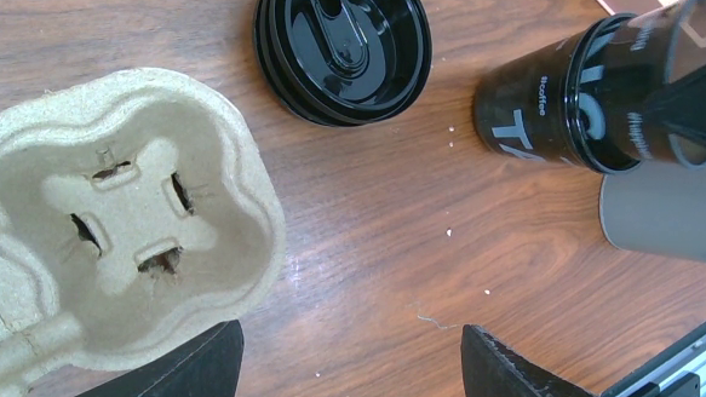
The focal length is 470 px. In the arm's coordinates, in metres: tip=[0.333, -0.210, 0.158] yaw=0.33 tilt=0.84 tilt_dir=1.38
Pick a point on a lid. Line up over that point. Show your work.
Lid: at (342, 29)
Going straight down, the gripper lands at: (276, 289)
Offset right in the image ≈ 0.049 m
Offset up in the image ≈ 0.128 m
Image right, in the arm's axes = (cos(yaw), sin(yaw)) = (cos(0.33), sin(0.33)) = (0.946, 0.324)
Image up, in the arm's axes = (-sin(yaw), cos(yaw)) = (-0.324, 0.946)
Move = offset right · image right + offset up · image up = 0.049 · (0.946, 0.324) + 0.128 · (-0.324, 0.946) = (0.005, 0.137) m
Goal = tip + move = (0.333, -0.210) + (0.005, 0.137) = (0.338, -0.073) m
Length of the move = √(0.005² + 0.137²) = 0.137 m
Lined up before the move (within 0.02 m)? 0.137 ≥ 0.02, so no
